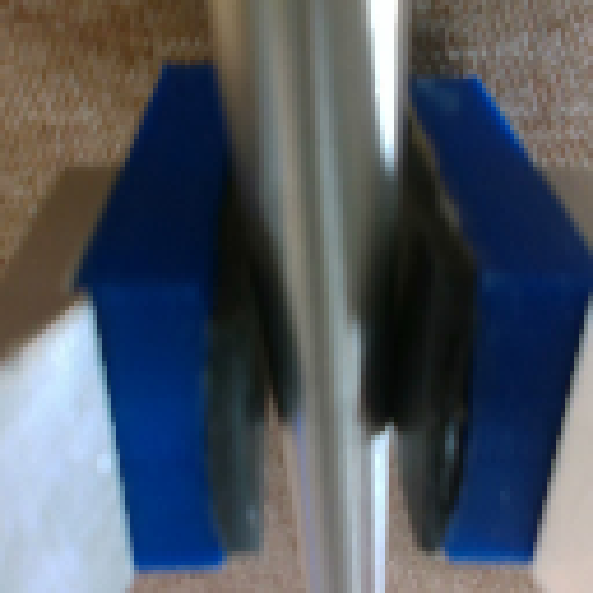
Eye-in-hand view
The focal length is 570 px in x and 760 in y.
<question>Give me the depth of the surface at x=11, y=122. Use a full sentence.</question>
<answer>Seen from the camera, the surface at x=11, y=122 lies at a depth of 28.9 centimetres.</answer>
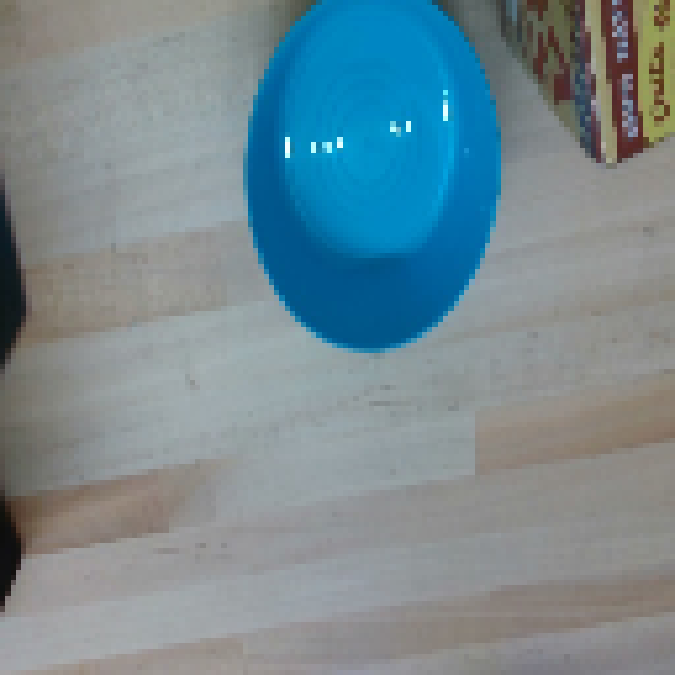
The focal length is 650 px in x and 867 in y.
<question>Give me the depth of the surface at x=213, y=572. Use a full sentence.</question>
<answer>Seen from the camera, the surface at x=213, y=572 lies at a depth of 45.6 centimetres.</answer>
